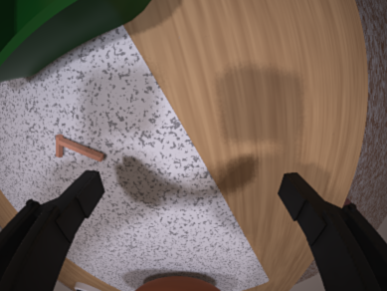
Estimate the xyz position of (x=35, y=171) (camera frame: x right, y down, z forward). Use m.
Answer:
(-0.165, 0.026, 0.118)

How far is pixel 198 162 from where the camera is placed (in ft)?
0.40

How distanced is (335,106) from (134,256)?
0.898 feet

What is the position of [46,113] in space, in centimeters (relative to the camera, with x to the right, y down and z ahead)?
(-11.9, -2.8, 9.7)

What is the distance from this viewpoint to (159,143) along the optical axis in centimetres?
11.3

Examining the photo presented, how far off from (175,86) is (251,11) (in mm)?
72

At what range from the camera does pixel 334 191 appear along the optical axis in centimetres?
14.7

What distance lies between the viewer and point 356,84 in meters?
0.10

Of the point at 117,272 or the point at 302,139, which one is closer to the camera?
the point at 302,139

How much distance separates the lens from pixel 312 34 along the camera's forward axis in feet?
0.27

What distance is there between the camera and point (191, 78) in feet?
0.32

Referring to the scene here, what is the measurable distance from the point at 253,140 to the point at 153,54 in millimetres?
88

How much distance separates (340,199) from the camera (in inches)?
6.12

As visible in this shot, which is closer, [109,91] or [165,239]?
[109,91]

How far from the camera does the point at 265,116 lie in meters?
0.11

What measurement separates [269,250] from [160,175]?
0.19 m

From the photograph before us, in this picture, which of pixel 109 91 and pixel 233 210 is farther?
pixel 233 210

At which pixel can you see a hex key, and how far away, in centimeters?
(76,146), 10.4 centimeters
